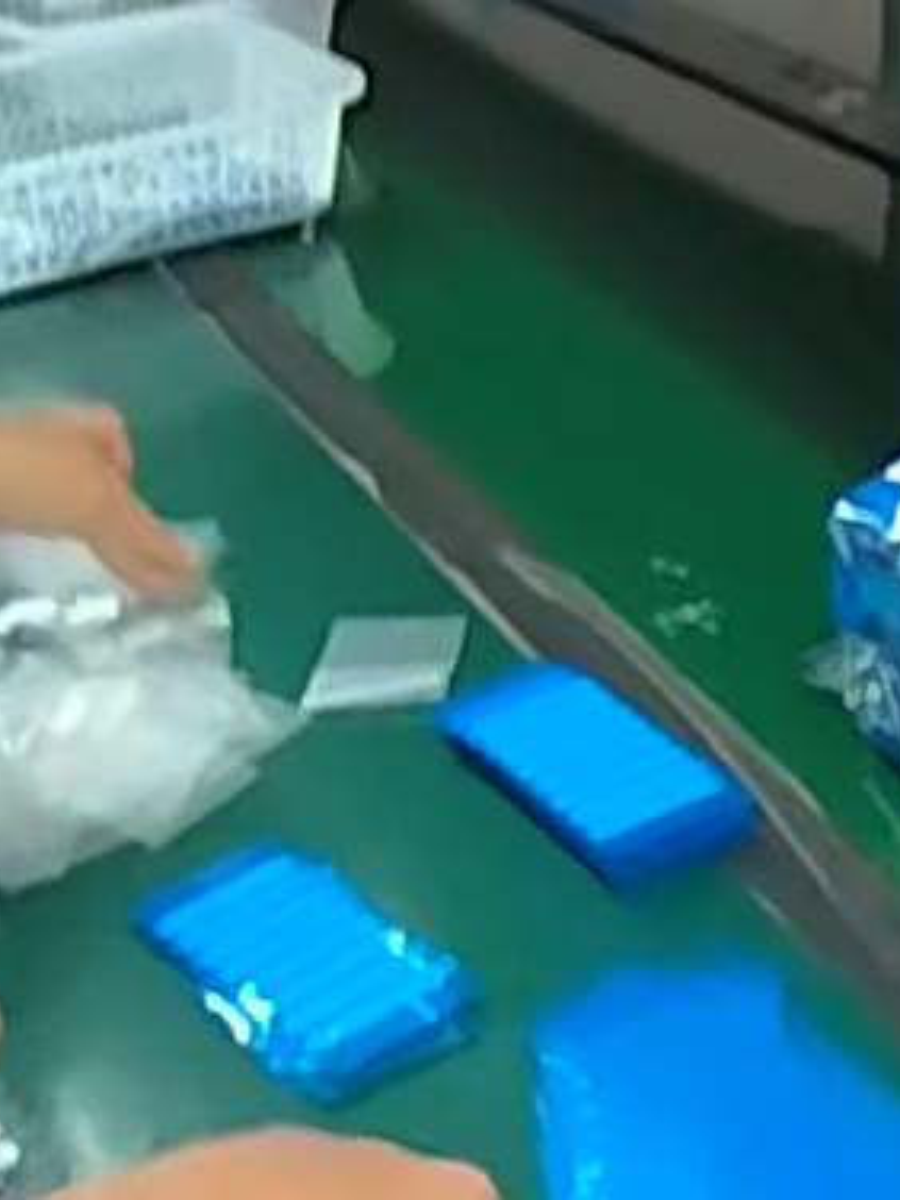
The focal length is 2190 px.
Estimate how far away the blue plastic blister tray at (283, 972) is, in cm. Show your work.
Edges: (213, 861), (410, 1069)
Real size ≈ 9.1 cm
Apparent size = √((410 − 213)² + (1069 − 861)²) = 286 px
Depth = focal length × real size ÷ apparent size = 2190 × 9.1 ÷ 286 = 69.7 cm
